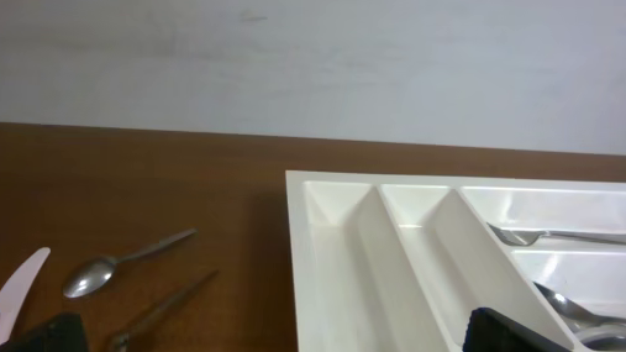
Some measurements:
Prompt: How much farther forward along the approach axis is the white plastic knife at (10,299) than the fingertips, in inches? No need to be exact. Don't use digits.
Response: seven inches

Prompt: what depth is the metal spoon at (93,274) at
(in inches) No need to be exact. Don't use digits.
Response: thirteen inches

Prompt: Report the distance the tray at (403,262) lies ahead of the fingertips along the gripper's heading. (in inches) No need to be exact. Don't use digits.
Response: eight inches

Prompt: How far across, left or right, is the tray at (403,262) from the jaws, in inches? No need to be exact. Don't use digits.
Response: right by four inches

